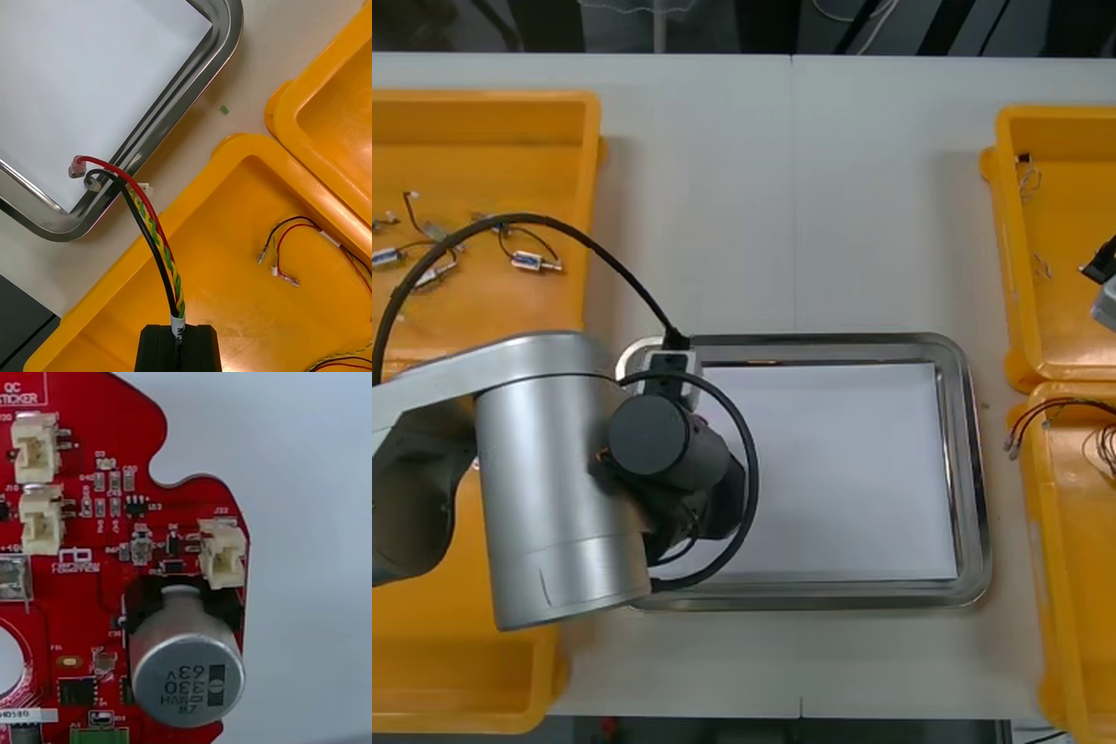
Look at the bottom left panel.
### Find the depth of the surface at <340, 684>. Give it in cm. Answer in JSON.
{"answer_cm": 20.6}

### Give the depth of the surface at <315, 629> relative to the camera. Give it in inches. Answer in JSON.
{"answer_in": 7.7}

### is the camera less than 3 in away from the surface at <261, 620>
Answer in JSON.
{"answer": false}

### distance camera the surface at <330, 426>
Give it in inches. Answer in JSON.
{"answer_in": 6.7}

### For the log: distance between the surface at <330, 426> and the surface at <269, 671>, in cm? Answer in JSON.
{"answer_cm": 7.7}

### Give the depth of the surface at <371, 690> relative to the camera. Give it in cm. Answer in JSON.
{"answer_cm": 21.1}

